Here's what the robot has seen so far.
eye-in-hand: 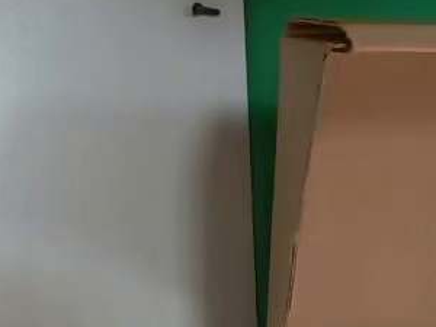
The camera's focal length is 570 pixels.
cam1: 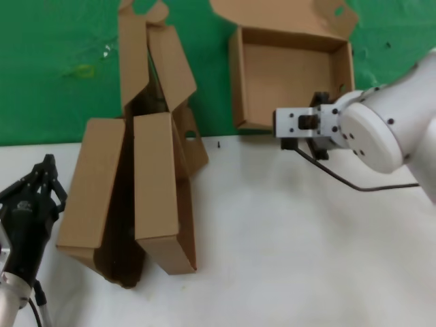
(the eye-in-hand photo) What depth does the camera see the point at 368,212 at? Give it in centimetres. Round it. 21 centimetres
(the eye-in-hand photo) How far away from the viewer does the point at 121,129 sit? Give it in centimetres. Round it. 24 centimetres
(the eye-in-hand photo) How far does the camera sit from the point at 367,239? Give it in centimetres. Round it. 21 centimetres
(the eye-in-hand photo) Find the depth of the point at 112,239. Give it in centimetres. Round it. 23 centimetres
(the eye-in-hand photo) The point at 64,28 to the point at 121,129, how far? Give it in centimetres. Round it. 5 centimetres
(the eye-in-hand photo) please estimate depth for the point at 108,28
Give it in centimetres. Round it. 24 centimetres
